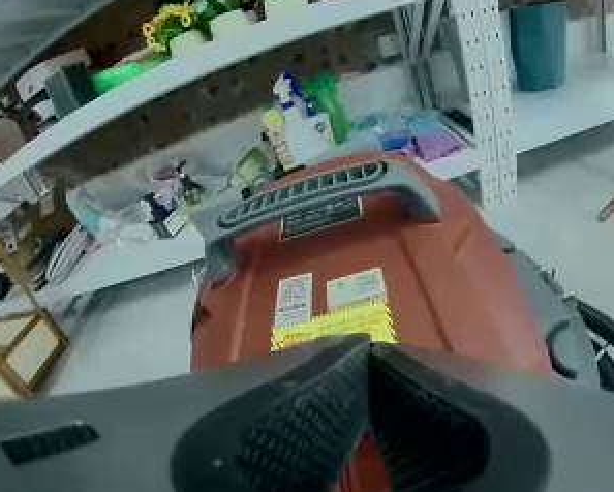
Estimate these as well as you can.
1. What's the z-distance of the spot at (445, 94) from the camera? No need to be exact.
108 cm.
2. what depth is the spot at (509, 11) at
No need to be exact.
66 cm.
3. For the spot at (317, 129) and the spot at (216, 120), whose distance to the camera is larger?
The spot at (216, 120).
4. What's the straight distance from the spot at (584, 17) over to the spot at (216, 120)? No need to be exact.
178 cm.
